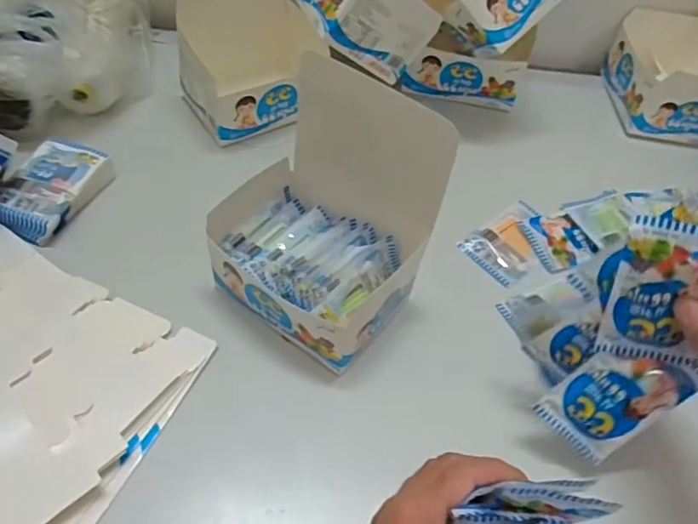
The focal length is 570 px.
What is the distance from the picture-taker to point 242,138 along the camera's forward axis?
0.62 m

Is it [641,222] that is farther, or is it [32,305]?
[32,305]

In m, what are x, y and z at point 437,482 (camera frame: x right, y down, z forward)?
(0.052, 0.130, 0.336)

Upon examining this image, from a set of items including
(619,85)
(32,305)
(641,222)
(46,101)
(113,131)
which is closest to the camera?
(641,222)

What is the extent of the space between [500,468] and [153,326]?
286 mm

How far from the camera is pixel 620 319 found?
37.3 centimetres

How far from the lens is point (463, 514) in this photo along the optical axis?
1.030 ft

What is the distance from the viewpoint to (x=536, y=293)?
0.53 m

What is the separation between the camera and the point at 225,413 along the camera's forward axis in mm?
451

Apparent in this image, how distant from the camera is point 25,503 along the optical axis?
0.37m

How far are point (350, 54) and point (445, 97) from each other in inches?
6.17

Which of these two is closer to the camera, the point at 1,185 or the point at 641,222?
the point at 641,222

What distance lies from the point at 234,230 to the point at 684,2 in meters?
0.67

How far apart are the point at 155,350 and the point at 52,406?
0.08 meters

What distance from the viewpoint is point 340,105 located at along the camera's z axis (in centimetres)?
41.3

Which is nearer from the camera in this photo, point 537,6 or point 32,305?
point 32,305

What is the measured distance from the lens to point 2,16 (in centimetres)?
53.9

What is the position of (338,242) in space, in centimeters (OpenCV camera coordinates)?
(-0.9, -1.7, 48.7)

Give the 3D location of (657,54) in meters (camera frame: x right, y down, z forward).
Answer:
(0.393, -0.265, 0.729)

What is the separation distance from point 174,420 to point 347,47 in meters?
0.41

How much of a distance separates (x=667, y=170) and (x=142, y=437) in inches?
26.16

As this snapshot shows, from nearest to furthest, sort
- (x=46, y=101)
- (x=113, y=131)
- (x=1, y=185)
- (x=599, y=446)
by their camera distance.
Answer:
1. (x=599, y=446)
2. (x=1, y=185)
3. (x=46, y=101)
4. (x=113, y=131)

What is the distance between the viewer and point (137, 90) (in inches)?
25.72
